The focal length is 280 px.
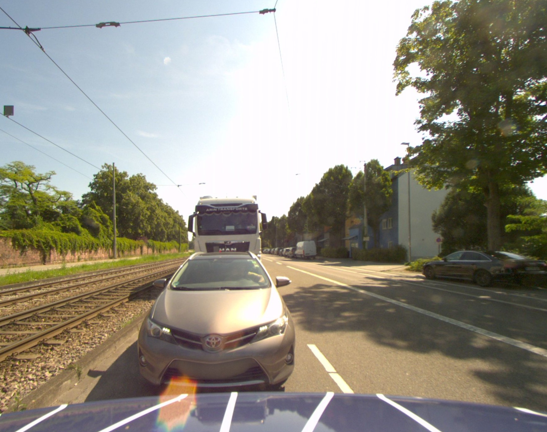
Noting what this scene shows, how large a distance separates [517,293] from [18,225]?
54006mm

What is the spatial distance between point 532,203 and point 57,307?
23.8m

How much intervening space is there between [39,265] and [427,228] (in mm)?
36924

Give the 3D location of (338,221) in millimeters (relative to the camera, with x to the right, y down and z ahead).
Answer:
(8793, 891, 41824)

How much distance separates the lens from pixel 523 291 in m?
11.8

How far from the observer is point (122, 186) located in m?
48.6

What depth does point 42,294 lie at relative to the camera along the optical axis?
31.0 ft

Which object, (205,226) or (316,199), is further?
(316,199)

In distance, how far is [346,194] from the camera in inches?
1628

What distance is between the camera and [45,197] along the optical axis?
121ft

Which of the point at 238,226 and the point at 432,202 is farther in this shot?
the point at 432,202

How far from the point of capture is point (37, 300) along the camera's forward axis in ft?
25.5

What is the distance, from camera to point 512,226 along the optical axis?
1779cm

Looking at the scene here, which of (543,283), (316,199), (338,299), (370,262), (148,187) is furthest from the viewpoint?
(148,187)

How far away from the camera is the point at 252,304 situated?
11.1ft

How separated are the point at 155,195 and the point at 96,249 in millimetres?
33571

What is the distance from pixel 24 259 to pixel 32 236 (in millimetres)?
1655

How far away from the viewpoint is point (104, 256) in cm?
2954

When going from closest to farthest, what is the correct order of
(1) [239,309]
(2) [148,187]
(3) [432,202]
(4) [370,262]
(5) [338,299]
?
1. (1) [239,309]
2. (5) [338,299]
3. (4) [370,262]
4. (3) [432,202]
5. (2) [148,187]

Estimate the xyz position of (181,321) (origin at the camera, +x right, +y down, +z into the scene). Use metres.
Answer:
(-1.00, 1.14, 2.86)

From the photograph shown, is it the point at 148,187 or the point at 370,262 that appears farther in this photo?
the point at 148,187

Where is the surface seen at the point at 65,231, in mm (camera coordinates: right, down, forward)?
(-19282, 1348, 23849)

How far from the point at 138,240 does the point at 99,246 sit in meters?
17.4
